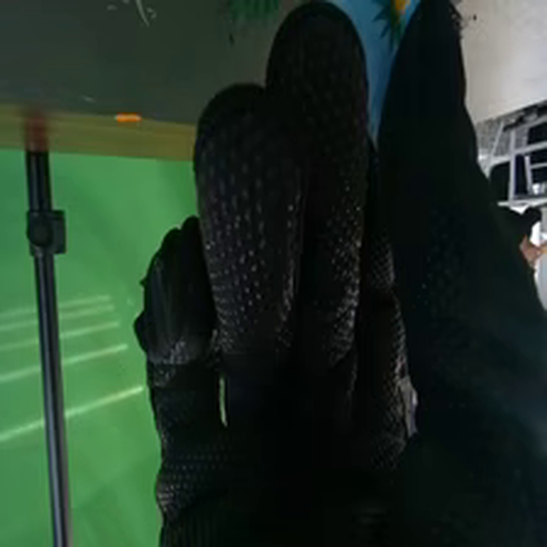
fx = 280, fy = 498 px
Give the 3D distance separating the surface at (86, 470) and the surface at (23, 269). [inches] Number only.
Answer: 18.4
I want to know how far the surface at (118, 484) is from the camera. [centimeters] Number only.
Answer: 111.1
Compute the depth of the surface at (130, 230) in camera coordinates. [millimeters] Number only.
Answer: 1096
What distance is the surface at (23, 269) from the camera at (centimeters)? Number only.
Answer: 93.4
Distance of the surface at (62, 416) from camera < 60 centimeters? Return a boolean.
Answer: true
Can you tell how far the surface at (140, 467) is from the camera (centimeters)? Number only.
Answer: 115.1
